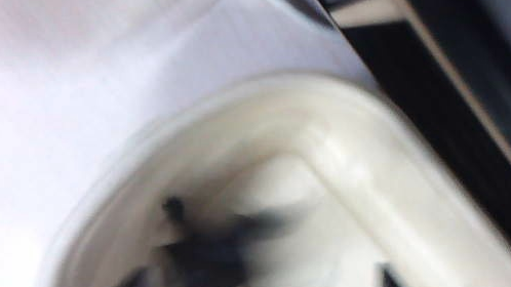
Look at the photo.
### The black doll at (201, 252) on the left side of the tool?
Yes

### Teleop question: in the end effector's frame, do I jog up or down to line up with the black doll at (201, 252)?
Down.

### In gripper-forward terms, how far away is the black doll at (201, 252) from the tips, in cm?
Approximately 4.7 centimeters.

